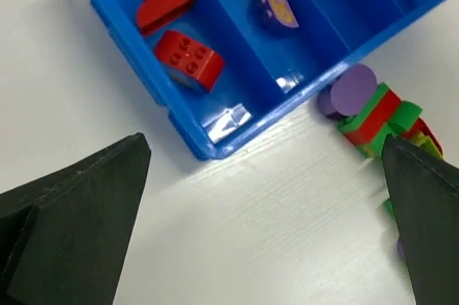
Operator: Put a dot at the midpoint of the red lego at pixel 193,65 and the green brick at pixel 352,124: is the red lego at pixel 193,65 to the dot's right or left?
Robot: left
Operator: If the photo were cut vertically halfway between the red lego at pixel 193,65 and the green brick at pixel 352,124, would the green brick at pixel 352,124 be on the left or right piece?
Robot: right
